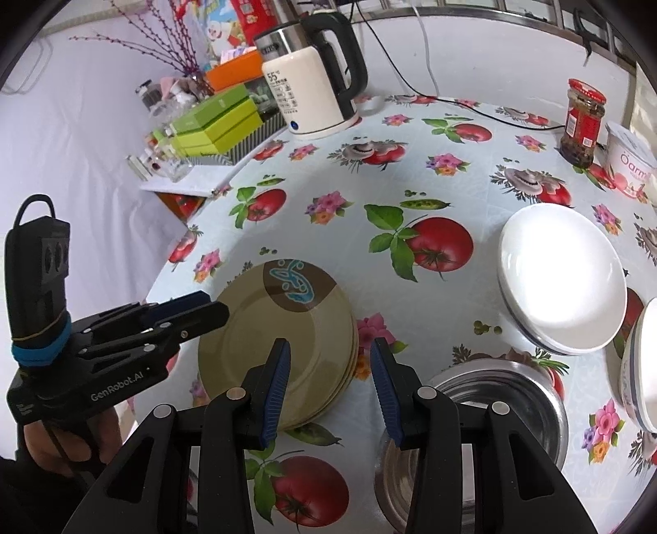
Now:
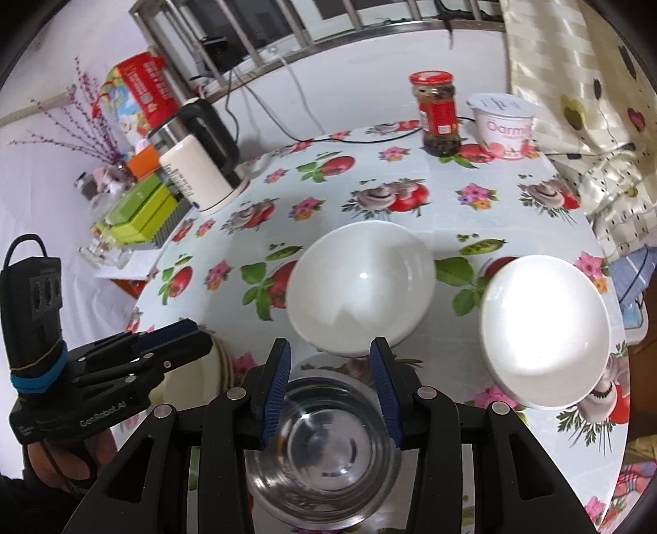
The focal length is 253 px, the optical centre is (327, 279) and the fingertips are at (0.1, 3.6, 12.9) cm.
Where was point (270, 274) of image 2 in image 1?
[410, 224]
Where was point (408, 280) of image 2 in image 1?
[608, 281]
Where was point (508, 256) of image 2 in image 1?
[631, 289]
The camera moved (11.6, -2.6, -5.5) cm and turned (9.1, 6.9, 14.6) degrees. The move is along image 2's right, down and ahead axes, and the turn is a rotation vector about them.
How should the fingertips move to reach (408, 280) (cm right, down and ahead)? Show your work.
Same point in image 1: (608, 281)
Lens distortion: too large to triangulate
Estimated depth: about 17.1 cm
Right of the camera: about 5.7 cm
Down from the camera: about 0.1 cm
Offset = (right, down, depth) - fingertips = (5.7, 0.1, 17.1) - (0.1, 3.6, 12.9) = (5.6, -3.5, 4.2) cm
Between the fingers? no
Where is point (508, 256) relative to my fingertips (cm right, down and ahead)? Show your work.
Same point in image 1: (631, 289)
Lens distortion: too large to triangulate
Estimated depth: about 21.0 cm
Right of the camera: about 18.5 cm
Down from the camera: about -2.3 cm
Offset = (right, down, depth) - fingertips = (18.5, -2.3, 21.0) - (0.1, 3.6, 12.9) = (18.4, -5.9, 8.1) cm
Between the fingers? no
